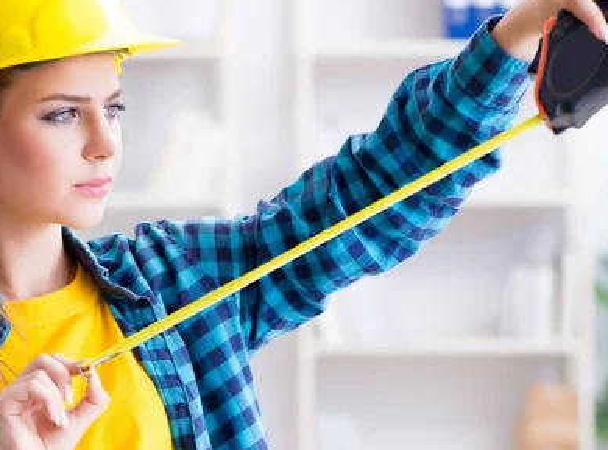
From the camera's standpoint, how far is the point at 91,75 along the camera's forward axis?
1.35 meters

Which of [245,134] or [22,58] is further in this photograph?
[245,134]

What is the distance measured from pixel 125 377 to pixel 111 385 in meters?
0.02

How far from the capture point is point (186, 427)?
1352 mm

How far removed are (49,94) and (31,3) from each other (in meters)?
0.10

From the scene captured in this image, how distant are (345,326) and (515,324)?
0.49 m

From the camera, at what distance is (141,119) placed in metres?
3.76

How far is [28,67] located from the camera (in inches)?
52.6

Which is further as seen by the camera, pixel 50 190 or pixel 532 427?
pixel 532 427

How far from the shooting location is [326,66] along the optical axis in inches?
149

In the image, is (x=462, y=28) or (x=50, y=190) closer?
(x=50, y=190)

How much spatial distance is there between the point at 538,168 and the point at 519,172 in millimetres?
62

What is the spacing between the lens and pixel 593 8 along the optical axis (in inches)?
43.1

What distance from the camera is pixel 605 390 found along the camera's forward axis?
3.83m

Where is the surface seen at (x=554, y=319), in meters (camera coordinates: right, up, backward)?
(0.72, -0.27, -3.64)

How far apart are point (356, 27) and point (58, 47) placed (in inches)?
102

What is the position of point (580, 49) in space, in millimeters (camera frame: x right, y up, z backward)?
(238, 152, -1099)

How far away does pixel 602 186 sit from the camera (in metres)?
3.88

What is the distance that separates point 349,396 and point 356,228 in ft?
8.13

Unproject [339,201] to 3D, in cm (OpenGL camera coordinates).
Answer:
(4, 3, -139)

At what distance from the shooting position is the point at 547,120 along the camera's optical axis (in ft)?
3.64
